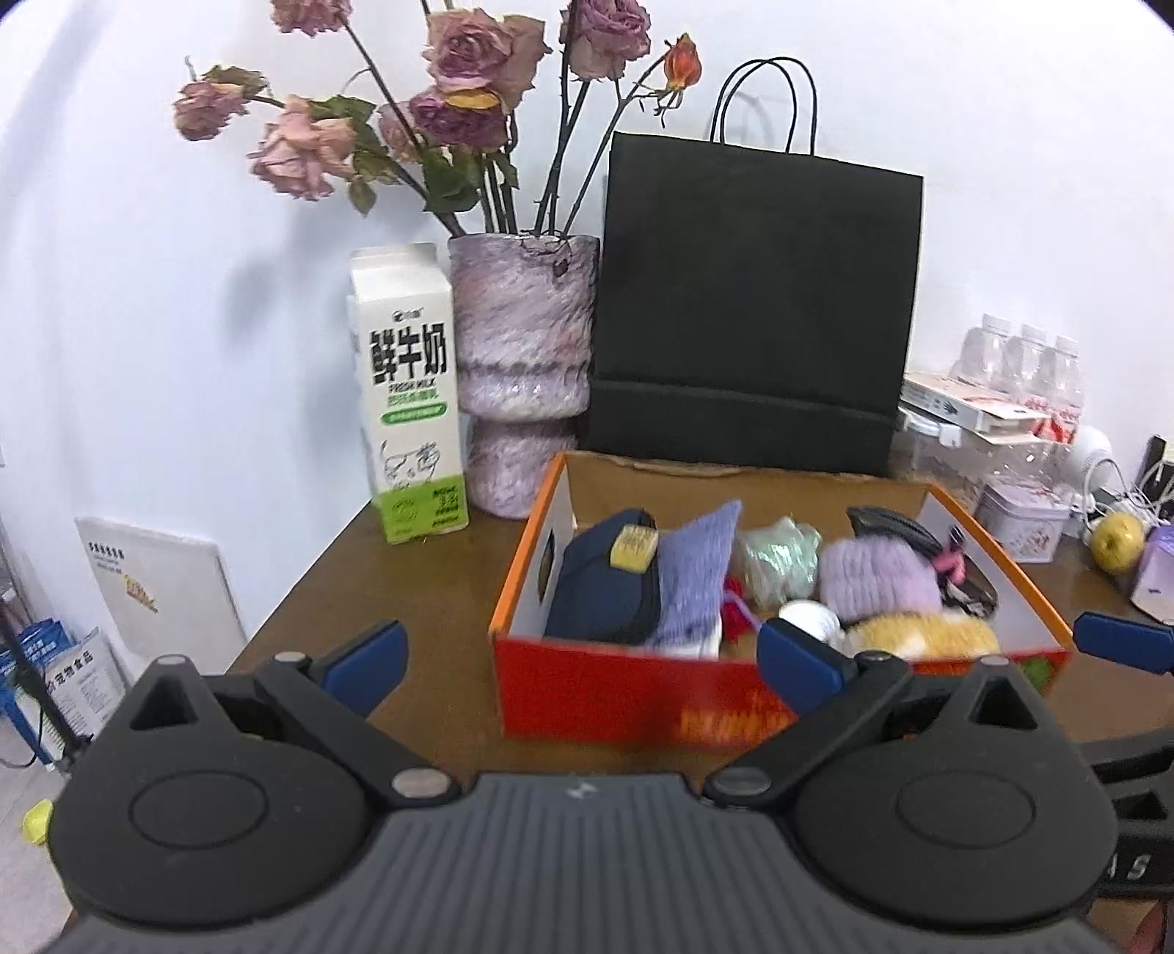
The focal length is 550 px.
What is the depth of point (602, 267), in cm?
39.5
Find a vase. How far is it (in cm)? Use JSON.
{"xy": [523, 293], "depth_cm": 38.6}
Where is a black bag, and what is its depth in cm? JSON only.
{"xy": [756, 303], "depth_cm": 39.0}
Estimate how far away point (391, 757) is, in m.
0.064
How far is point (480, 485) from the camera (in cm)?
47.8
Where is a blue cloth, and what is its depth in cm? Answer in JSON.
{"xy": [695, 555], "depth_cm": 33.6}
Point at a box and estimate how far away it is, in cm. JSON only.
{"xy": [556, 690], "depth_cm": 24.1}
